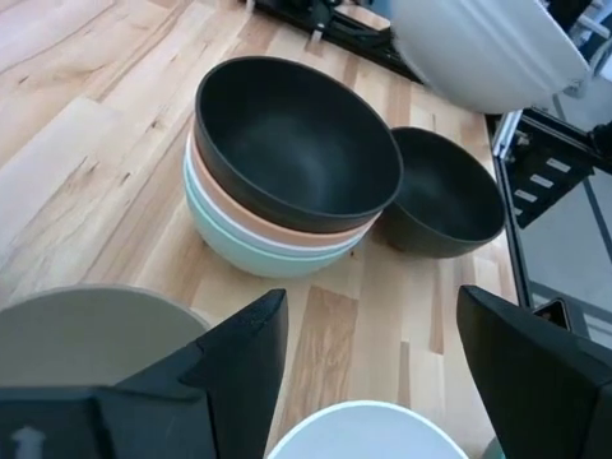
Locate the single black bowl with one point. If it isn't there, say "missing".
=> (443, 191)
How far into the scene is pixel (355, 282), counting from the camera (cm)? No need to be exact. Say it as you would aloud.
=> Thirty-eight centimetres
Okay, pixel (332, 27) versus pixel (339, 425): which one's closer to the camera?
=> Pixel (339, 425)
